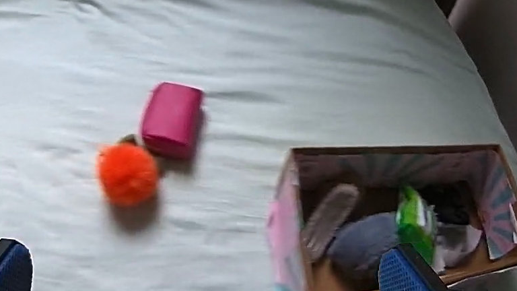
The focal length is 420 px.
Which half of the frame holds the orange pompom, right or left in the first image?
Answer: left
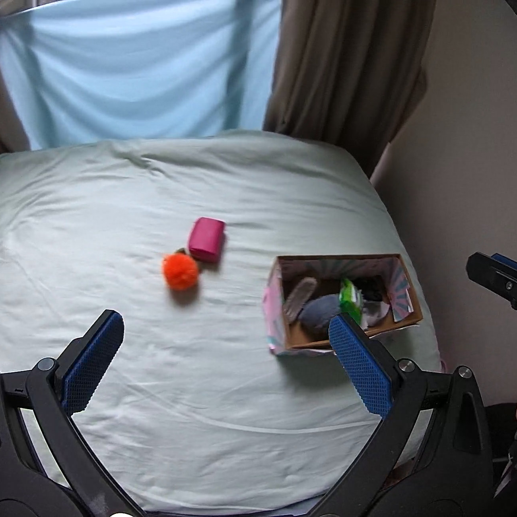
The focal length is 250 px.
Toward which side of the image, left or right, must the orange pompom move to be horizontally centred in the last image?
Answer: right
